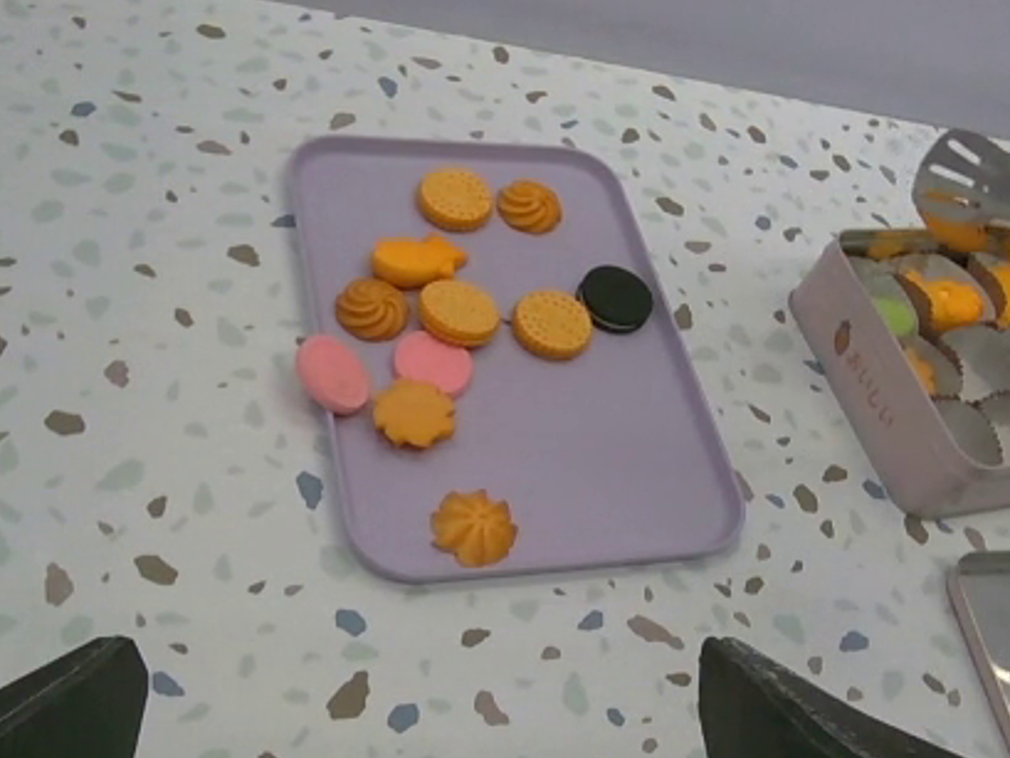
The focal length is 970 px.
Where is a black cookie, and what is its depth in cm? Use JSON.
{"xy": [616, 297], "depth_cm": 58.3}
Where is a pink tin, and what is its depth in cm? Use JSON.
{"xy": [924, 470], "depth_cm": 54.8}
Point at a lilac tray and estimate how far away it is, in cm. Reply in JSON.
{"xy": [598, 445], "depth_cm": 53.7}
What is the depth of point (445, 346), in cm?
53.6
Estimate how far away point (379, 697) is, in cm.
43.6
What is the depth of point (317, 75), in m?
0.646
